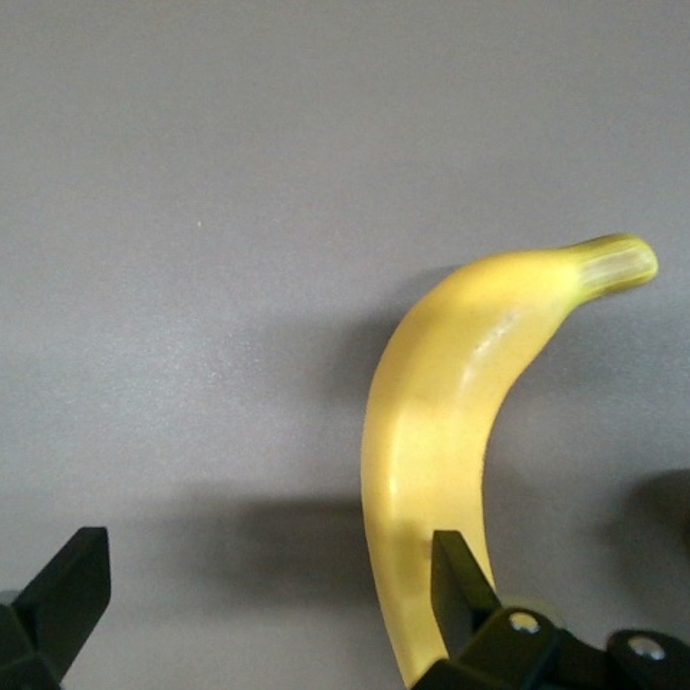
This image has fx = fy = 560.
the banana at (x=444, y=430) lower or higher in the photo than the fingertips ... Higher
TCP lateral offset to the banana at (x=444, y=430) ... Right 51 mm
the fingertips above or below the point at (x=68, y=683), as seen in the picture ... Above
